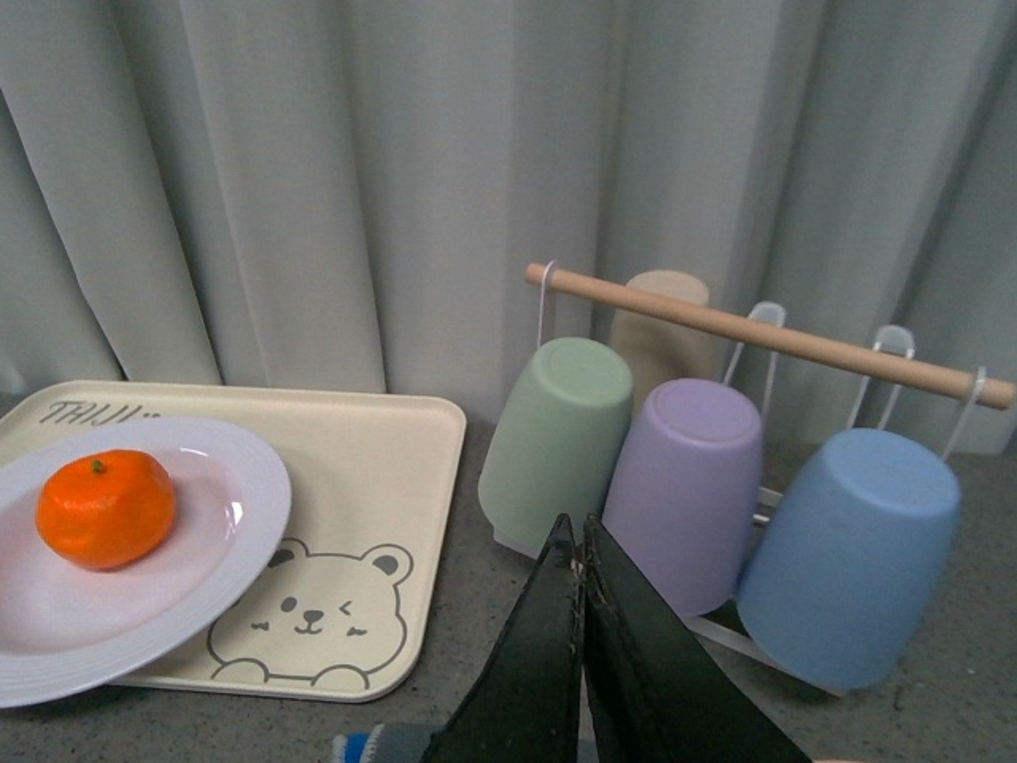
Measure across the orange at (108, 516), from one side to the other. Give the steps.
Physical size ≈ 7.1 cm
Edge pixels: (85, 457), (126, 561)
Size in pixels = √((126 - 85)² + (561 - 457)²) = 112 px
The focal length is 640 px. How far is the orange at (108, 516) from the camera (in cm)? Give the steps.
Depth = focal length · physical size / size in pixels = 640 · 7.1 / 112 = 40.6 cm
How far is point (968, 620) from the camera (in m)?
0.386
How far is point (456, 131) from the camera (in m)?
0.410
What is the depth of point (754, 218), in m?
0.449
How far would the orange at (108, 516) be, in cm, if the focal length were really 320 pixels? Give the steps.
Depth = focal length · physical size / size in pixels = 320 · 7.1 / 112 = 20.3 cm
